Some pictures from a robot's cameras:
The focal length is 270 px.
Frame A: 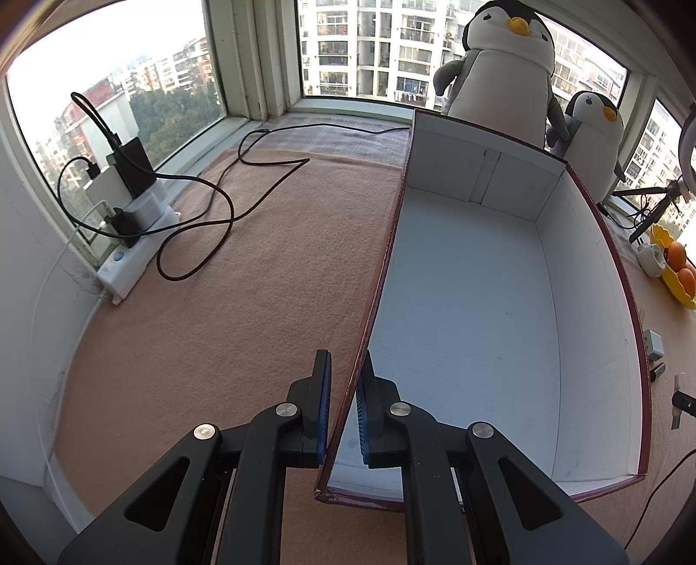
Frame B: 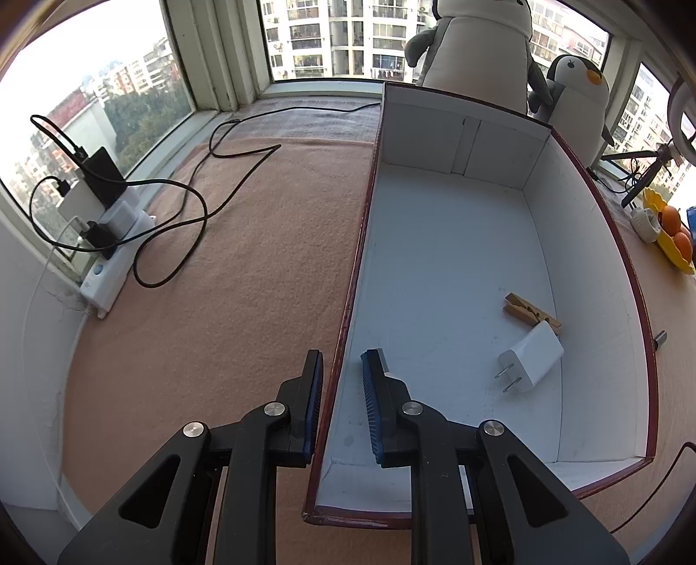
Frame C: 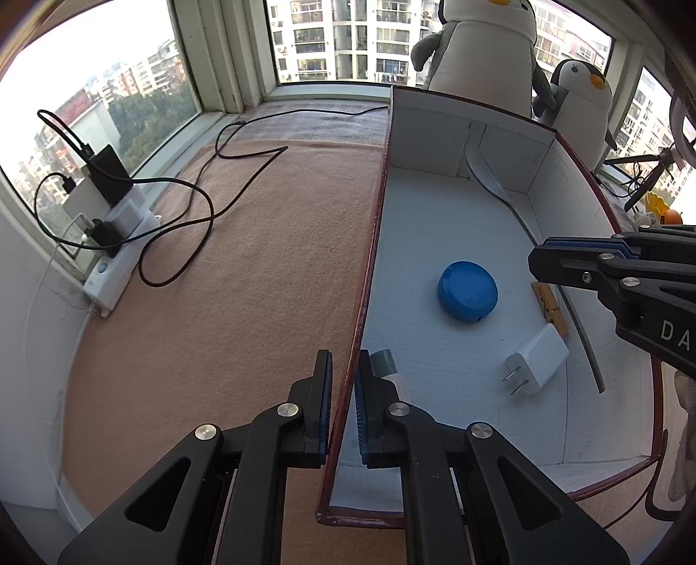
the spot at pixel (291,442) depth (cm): 6.8
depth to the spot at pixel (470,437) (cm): 6.3
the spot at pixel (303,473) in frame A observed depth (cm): 14.9
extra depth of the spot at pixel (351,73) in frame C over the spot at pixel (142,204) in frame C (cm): 14.6
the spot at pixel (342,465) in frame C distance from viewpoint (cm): 14.7
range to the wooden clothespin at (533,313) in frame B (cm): 18.2
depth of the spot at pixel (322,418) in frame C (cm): 7.7
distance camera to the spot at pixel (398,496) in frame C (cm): 13.3
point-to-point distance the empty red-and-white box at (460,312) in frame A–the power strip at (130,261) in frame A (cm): 33.3
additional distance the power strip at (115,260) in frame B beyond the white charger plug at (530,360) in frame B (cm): 5.5
